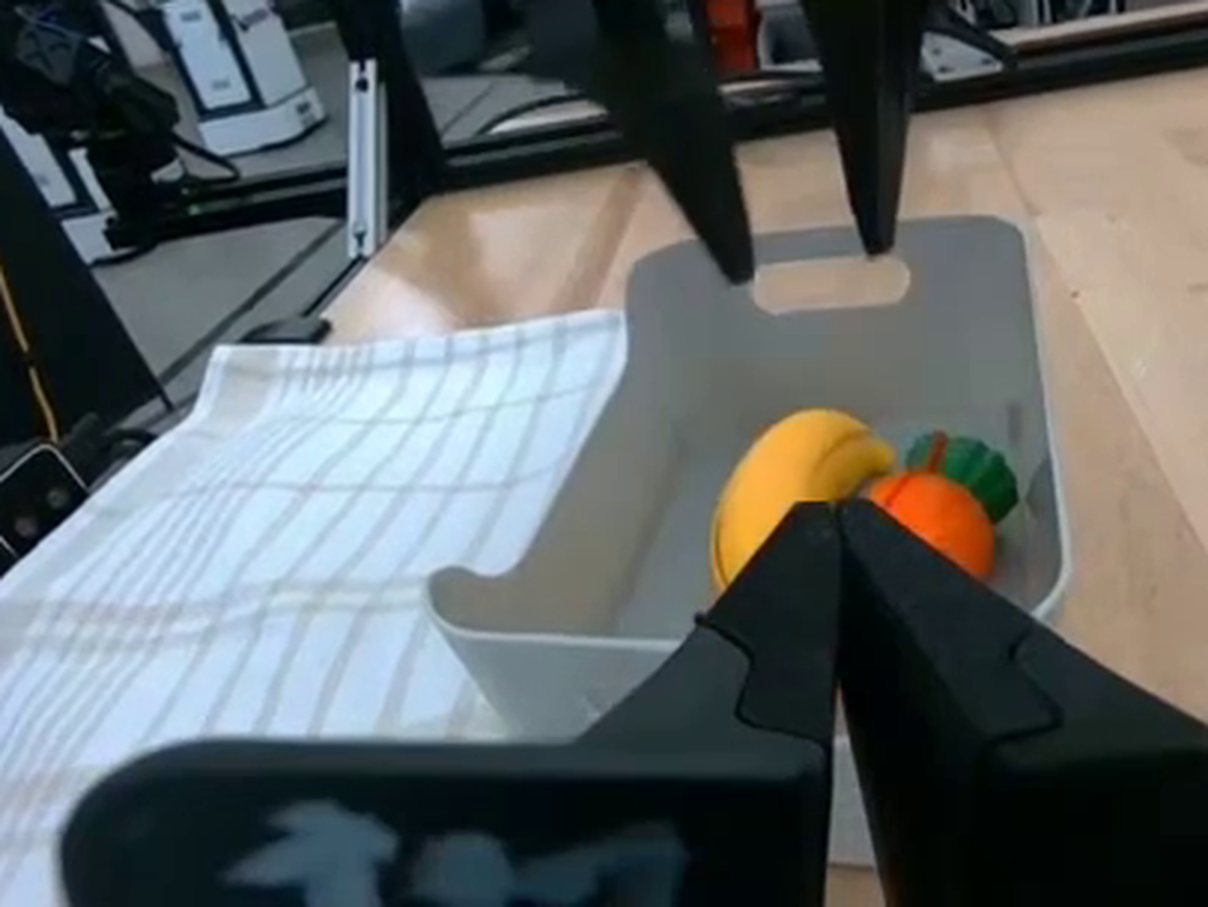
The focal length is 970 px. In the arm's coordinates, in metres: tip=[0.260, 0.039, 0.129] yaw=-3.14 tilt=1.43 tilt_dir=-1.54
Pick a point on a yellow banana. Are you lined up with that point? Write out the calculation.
Yellow banana: pixel (791, 478)
Spot straight below the gripper: below the image
Offset right in the image ≈ -0.015 m
Offset up in the image ≈ 0.162 m
Image right, in the arm's axes = (cos(yaw), sin(yaw)) = (cos(-3.14), sin(-3.14)) = (-1.000, -0.002)
Image up, in the arm's axes = (-sin(yaw), cos(yaw)) = (0.002, -1.000)
Move = offset right · image right + offset up · image up = -0.015 · (-1.000, -0.002) + 0.162 · (0.002, -1.000) = (0.015, -0.162) m
Target = tip + move = (0.260, 0.039) + (0.015, -0.162) = (0.275, -0.123) m
Length of the move = √(0.015² + (-0.162)²) = 0.163 m
Lined up (within 0.02 m)? 0.163 ≥ 0.02, so no
